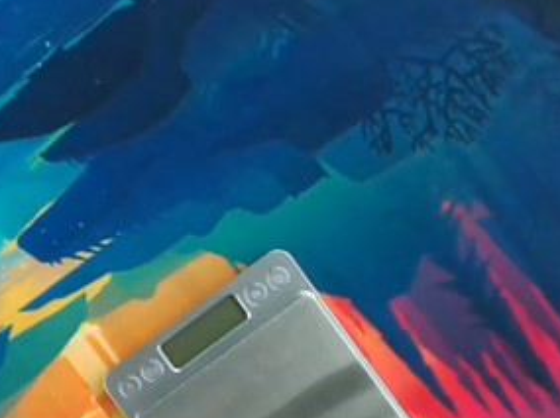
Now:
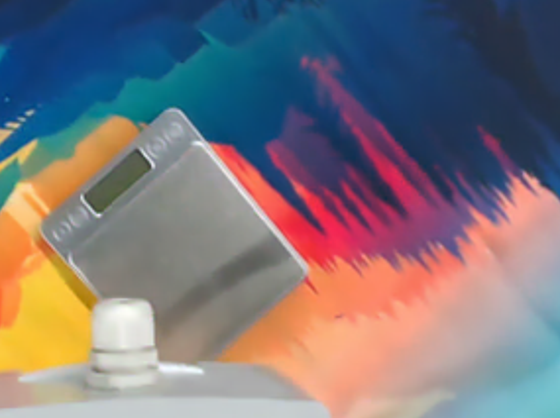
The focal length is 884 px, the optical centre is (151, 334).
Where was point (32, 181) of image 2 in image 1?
[100, 323]
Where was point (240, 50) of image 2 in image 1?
[367, 186]
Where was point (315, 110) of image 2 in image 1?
[454, 264]
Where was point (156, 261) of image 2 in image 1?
out of view
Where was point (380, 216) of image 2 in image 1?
[529, 400]
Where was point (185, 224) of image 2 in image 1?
[285, 392]
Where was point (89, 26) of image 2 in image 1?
[186, 147]
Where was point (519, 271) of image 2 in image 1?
out of view
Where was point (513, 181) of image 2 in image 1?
out of view
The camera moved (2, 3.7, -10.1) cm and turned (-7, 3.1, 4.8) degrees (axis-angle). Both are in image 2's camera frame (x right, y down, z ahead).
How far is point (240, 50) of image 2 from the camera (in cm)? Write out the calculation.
Match in image 1: (367, 186)
Lens distortion: small
Corrected for the turn = (367, 186) rotated by (7, -3.1, -4.8) degrees = (305, 58)
Disparity in x = 305 - 240 = 65 px
Pixels from centre = 305 - 151 = 154 px
Depth = (focal length × move right - pixels from centre × move ahead) / disparity = (884 × 2 - 154 × (-10.1)) / 65 = (1768 - (-1555.4)) / 65 = 3323.4 / 65 = 51.1 cm
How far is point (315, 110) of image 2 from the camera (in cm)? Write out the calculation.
Match in image 1: (454, 264)
Lens distortion: small
Corrected for the turn = (454, 264) rotated by (7, -3.1, -4.8) degrees = (395, 133)
Disparity in x = 395 - 315 = 80 px
Pixels from centre = 395 - 151 = 244 px
Depth = (focal length × move right - pixels from centre × move ahead) / disparity = (884 × 2 - 244 × (-10.1)) / 80 = (1768 - (-2464.4)) / 80 = 4232.4 / 80 = 52.9 cm
